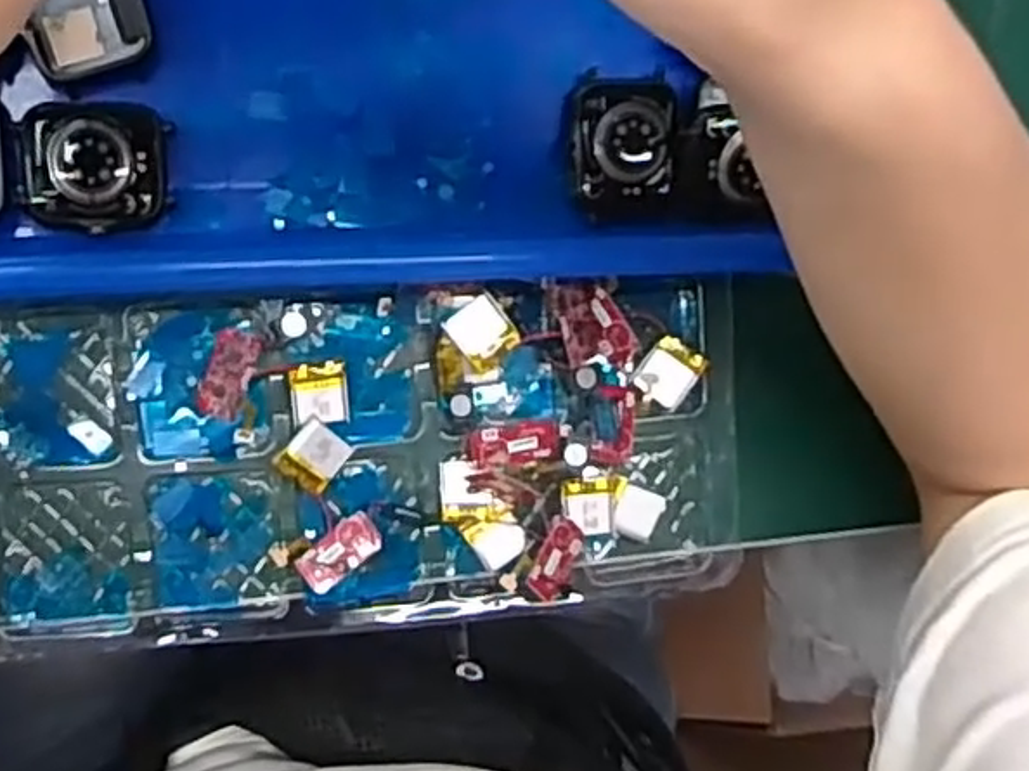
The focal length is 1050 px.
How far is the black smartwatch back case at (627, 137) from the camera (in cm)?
33.9
